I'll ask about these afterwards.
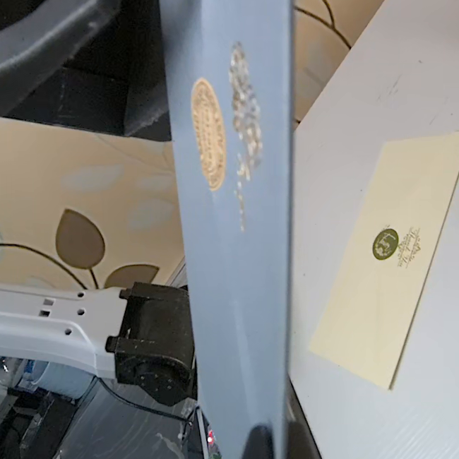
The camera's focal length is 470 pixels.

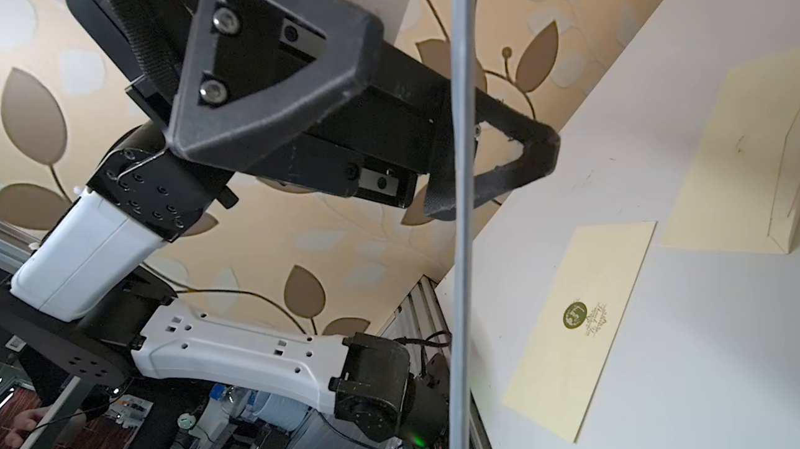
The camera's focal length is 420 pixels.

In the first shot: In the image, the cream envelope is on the right.
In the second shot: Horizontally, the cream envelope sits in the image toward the right.
